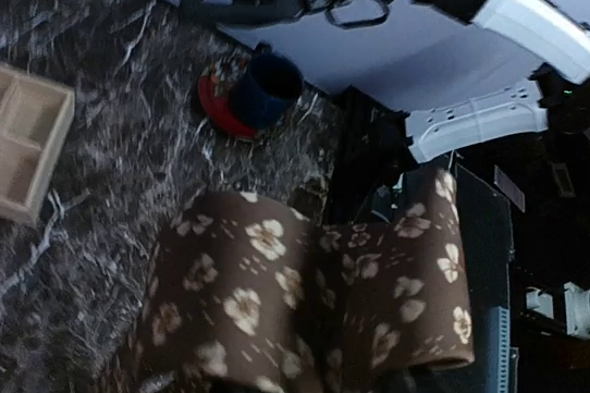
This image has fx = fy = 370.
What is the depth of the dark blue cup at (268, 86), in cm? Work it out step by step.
Physical size ~ 11.6 cm
Edge pixels: (244, 124), (287, 59)
Apparent size = sqrt((287 - 244)**2 + (124 - 59)**2) = 78 px
Distance from the camera = focal length * physical size / apparent size = 370 * 11.6 / 78 = 55.0 cm
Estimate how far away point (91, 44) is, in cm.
47.9
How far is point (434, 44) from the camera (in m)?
0.66
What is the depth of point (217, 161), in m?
0.51
